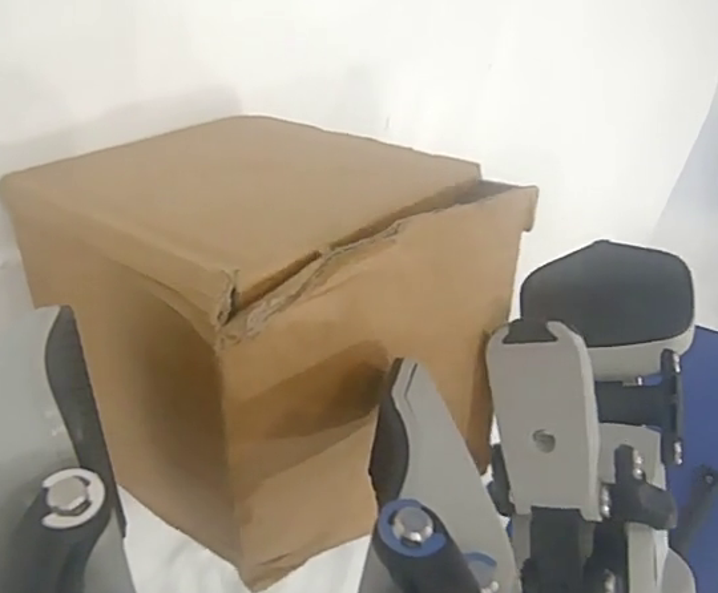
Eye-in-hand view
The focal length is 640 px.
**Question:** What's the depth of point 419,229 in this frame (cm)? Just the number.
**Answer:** 12.8

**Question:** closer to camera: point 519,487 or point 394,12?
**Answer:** point 519,487

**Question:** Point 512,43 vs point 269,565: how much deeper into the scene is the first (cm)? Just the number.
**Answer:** 19.8

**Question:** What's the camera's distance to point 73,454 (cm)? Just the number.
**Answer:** 9.0

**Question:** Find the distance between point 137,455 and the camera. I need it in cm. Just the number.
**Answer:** 13.2

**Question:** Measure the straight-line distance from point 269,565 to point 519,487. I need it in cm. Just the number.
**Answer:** 6.8

